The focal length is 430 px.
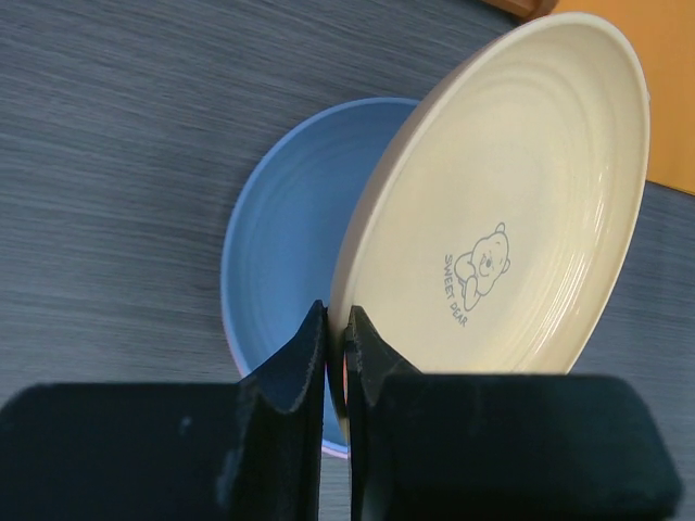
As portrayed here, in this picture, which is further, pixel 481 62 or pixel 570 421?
pixel 481 62

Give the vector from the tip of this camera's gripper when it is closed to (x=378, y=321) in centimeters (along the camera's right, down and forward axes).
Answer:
(1.5, 0.5, 1.6)

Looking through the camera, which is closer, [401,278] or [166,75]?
[401,278]

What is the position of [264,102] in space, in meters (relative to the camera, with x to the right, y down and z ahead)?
(-0.050, -0.096, 0.254)

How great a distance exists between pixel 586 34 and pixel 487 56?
1.84 inches

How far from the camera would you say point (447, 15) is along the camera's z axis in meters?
0.296

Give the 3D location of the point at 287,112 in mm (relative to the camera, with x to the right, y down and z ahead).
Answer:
(-37, -91, 258)

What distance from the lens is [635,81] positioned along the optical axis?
177 millimetres

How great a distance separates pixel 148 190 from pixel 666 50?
0.422 metres

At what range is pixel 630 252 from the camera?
13.47 inches

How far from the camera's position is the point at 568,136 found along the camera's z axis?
19.5 cm

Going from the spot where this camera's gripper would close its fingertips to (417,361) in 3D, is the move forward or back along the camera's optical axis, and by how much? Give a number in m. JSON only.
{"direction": "forward", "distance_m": 0.039}

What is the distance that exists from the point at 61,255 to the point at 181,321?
69 millimetres

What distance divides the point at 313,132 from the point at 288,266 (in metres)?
0.076

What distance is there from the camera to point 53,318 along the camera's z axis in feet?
0.708

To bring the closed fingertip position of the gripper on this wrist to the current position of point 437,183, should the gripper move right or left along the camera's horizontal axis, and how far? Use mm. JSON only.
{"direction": "right", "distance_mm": 38}

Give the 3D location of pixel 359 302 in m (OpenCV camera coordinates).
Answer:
(0.004, 0.014, 0.155)

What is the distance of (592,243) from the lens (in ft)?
0.757

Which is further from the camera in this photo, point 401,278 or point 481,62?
point 401,278

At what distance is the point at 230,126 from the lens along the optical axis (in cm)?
24.7

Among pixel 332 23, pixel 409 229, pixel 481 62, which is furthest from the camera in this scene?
pixel 332 23

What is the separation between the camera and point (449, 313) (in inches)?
7.61

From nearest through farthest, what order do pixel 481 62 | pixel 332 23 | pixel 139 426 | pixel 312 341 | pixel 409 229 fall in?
pixel 139 426 → pixel 312 341 → pixel 481 62 → pixel 409 229 → pixel 332 23

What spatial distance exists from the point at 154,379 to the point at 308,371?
0.176 m

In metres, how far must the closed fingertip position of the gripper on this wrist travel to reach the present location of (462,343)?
0.083

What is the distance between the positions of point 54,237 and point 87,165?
1.61 inches

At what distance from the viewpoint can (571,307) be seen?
0.238 m
